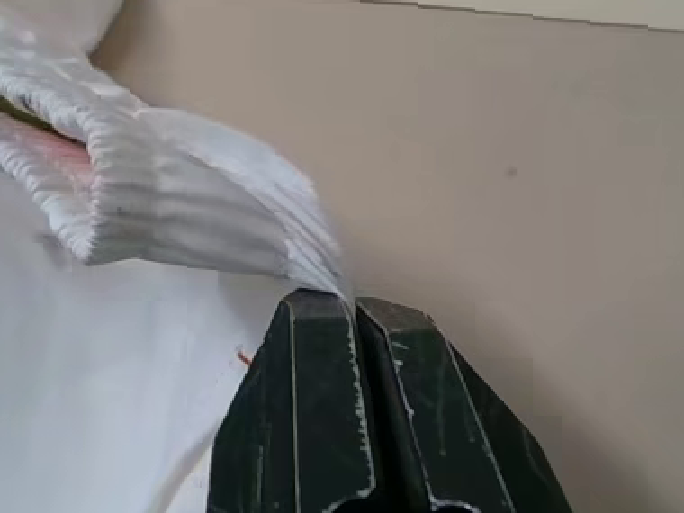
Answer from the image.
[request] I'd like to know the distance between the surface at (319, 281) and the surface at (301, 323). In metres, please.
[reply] 0.014 metres
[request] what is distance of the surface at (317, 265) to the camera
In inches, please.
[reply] 3.5 inches
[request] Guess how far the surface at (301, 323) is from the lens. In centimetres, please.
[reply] 7.5 centimetres
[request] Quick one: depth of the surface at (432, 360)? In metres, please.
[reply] 0.070 metres
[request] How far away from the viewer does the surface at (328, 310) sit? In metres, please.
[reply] 0.078 metres
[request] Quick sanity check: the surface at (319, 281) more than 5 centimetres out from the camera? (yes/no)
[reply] Yes
